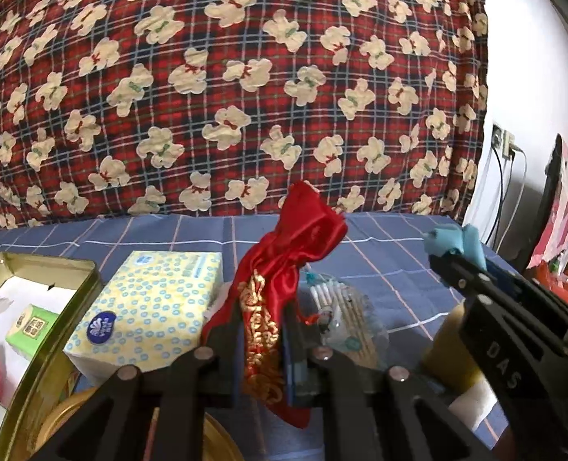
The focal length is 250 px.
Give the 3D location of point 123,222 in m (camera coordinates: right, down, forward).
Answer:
(-0.267, -0.016, 0.355)

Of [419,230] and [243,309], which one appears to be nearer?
[243,309]

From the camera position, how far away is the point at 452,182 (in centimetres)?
51.2

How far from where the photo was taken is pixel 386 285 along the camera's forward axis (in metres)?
0.28

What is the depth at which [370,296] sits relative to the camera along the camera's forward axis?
0.857ft

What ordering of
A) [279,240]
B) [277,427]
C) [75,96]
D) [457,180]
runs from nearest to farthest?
1. [279,240]
2. [277,427]
3. [75,96]
4. [457,180]

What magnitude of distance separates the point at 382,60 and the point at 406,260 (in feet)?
1.20

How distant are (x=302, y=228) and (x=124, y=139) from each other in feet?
1.19

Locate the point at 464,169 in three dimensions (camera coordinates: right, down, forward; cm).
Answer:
(44.3, -15.3, 47.7)

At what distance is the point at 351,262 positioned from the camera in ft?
1.07

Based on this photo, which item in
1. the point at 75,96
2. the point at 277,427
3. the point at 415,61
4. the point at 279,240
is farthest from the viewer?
the point at 415,61

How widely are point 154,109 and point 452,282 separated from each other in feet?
1.32

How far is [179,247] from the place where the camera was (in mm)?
315

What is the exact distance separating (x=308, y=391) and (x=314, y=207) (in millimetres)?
66

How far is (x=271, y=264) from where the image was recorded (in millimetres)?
102

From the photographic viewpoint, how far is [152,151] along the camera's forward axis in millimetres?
337

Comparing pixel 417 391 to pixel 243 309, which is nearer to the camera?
pixel 417 391

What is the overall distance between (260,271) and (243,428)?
4.37 inches

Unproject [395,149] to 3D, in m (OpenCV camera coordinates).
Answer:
(0.226, -0.163, 0.448)

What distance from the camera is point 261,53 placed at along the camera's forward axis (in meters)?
0.31

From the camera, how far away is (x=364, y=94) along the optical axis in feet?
1.28

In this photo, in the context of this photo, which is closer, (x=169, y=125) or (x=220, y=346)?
(x=220, y=346)

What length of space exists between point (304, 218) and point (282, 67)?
345mm
